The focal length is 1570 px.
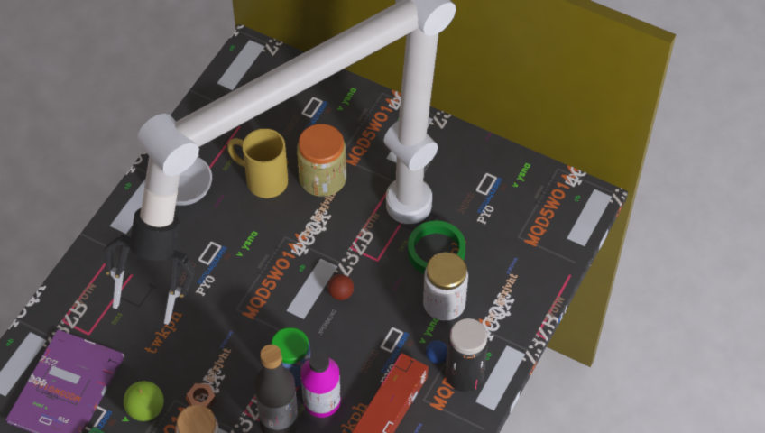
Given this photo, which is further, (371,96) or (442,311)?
(371,96)

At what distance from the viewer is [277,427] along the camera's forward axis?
2388 mm

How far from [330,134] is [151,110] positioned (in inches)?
42.10

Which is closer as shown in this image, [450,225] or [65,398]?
[65,398]

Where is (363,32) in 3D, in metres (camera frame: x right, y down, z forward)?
(-0.027, -0.259, 2.205)

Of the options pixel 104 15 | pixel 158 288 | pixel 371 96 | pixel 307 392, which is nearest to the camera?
pixel 307 392

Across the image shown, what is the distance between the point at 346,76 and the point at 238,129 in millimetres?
223

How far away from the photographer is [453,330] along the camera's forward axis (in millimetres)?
2376

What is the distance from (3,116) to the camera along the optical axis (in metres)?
3.568

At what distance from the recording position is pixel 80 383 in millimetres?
2470

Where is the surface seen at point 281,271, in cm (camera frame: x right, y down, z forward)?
(-16.7, 9.2, 259.5)

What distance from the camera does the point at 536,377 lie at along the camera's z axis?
3.213 metres

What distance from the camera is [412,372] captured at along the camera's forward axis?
245.2cm

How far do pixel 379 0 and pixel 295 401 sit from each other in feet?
2.293

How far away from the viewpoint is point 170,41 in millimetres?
3687

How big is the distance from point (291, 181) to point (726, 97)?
52.42 inches

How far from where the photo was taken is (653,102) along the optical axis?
2.467 m

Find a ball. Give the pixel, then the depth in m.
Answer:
[437,352], 2.476 m
